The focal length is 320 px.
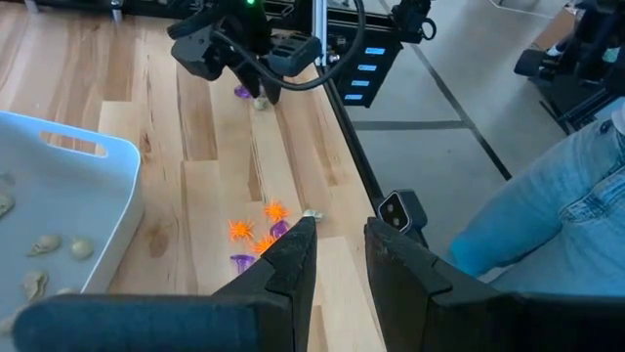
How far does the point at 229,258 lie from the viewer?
0.323 m

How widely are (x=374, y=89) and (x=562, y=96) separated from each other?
8.372 ft

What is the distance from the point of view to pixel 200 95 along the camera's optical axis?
0.446 meters

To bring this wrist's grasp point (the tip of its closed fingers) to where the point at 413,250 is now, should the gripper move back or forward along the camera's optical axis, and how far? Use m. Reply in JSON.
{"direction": "back", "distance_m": 0.031}

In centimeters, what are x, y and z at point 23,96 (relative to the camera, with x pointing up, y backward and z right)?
(9.7, -37.0, -34.3)

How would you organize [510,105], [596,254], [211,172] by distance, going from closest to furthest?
[211,172] < [596,254] < [510,105]

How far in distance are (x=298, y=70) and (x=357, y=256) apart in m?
0.214

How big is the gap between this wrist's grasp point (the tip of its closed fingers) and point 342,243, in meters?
0.264

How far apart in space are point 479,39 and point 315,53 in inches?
124.26

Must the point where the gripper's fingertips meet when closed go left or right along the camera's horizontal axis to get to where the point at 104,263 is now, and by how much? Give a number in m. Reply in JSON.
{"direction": "left", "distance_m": 0.175}

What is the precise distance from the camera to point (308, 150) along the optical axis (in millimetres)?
438

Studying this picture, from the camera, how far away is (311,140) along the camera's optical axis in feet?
1.482

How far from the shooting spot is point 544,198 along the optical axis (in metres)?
0.646

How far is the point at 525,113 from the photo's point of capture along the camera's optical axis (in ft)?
7.565

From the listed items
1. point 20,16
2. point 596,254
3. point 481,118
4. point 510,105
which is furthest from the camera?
point 510,105

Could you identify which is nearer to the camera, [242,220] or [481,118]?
[242,220]

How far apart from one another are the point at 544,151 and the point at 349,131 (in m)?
2.180

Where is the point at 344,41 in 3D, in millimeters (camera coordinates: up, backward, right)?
(279, -643, 61)

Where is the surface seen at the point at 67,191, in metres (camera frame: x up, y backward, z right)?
(-0.013, -0.317, -0.249)

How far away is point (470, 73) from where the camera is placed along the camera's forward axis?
7.968ft

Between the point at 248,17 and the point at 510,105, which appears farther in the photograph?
the point at 510,105

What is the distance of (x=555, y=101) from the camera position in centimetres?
253.9

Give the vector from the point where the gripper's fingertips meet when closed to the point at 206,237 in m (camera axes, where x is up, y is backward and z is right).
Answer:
(-0.042, -0.220, -0.123)

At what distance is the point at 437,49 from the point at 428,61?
0.268 meters

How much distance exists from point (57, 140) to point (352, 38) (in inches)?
20.81

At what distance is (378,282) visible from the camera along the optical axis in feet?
0.293
